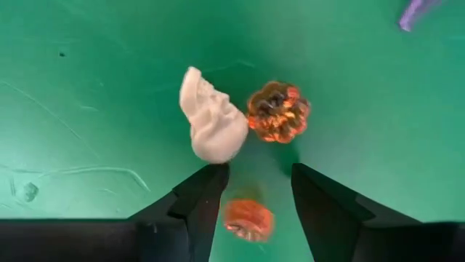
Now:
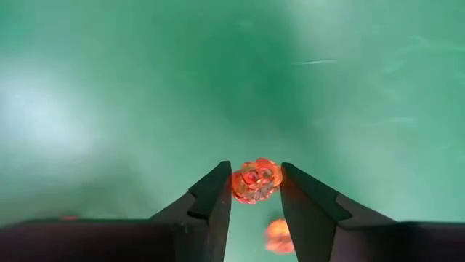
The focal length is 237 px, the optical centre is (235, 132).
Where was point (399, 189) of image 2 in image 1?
out of view
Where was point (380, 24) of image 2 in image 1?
out of view
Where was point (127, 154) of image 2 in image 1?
out of view
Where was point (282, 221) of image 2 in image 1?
on the gripper
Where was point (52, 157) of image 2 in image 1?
out of view
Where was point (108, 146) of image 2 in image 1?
out of view
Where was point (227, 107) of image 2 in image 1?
out of view
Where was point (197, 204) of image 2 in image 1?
on the gripper
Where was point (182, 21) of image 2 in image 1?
out of view
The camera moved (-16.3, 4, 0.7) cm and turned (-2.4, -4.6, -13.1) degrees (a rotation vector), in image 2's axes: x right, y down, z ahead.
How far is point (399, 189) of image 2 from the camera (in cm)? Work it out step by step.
Same point in image 1: out of view, so can't triangulate
Depth by eye ~ 13.6 cm
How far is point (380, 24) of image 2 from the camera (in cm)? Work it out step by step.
Same point in image 1: out of view, so can't triangulate
Depth by eye ~ 10.1 cm
